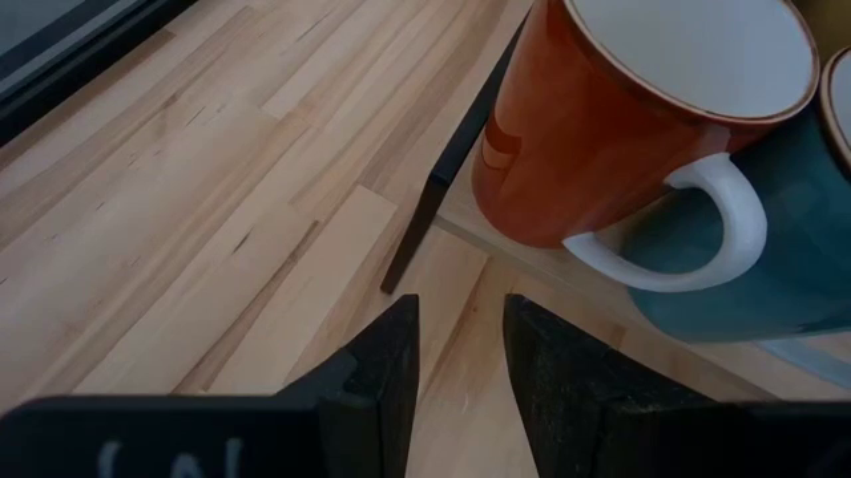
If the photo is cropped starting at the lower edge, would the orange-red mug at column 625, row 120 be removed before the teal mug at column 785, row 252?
No.

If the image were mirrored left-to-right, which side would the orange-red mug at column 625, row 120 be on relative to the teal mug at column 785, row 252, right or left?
Right.

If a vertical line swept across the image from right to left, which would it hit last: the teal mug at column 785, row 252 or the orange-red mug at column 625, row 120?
The orange-red mug.

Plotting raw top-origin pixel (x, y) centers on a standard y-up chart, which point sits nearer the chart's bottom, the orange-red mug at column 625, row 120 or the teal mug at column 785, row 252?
The orange-red mug.

